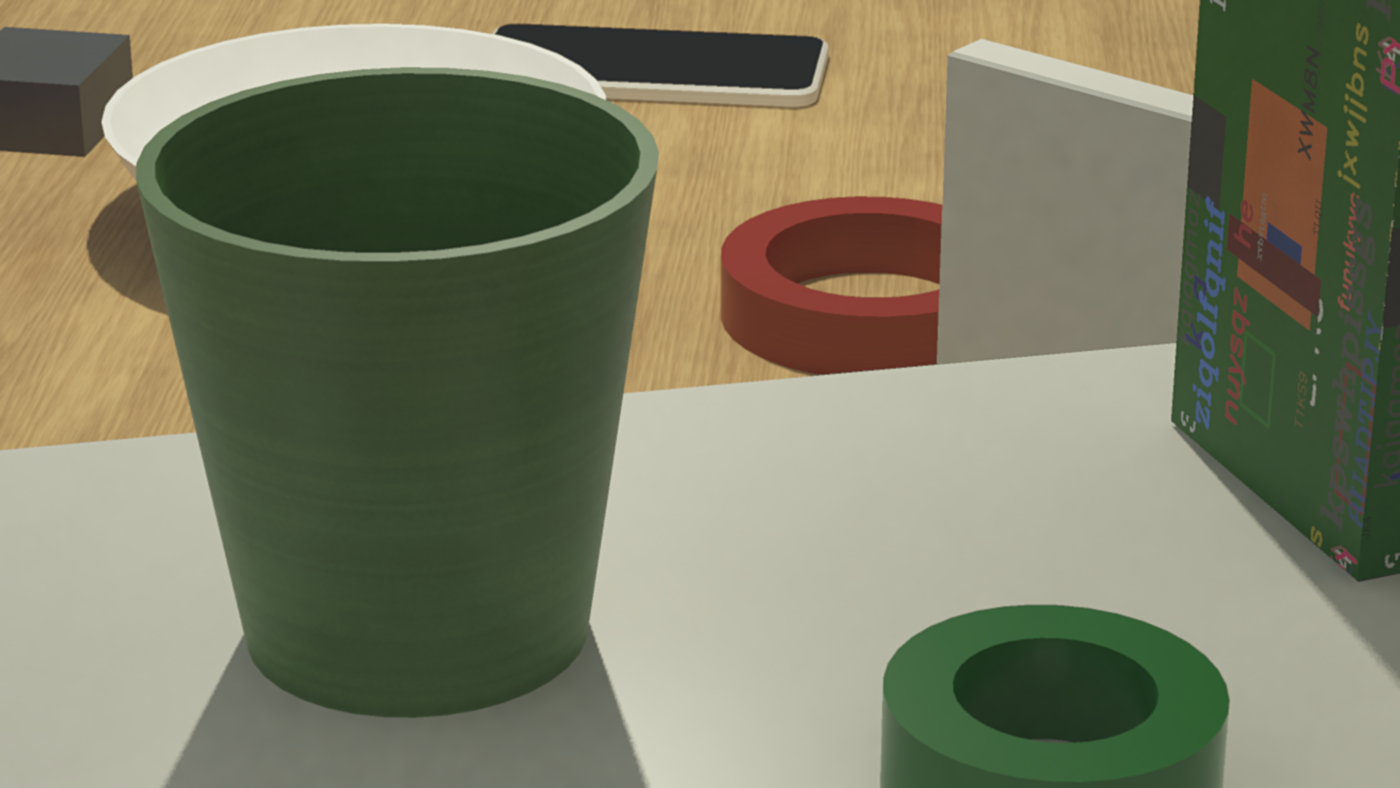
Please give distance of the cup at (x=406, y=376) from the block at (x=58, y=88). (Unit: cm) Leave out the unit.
85.6

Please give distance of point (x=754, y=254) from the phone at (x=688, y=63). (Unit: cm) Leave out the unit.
24.2

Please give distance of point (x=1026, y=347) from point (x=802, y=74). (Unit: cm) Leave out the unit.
56.9

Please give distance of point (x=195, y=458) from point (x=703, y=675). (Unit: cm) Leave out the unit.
12.5

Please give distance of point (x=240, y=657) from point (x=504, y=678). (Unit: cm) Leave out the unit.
4.9

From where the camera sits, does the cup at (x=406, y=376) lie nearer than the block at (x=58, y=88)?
Yes

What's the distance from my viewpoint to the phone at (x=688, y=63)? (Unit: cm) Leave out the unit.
142.2

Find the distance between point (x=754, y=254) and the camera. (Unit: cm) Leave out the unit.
119.9

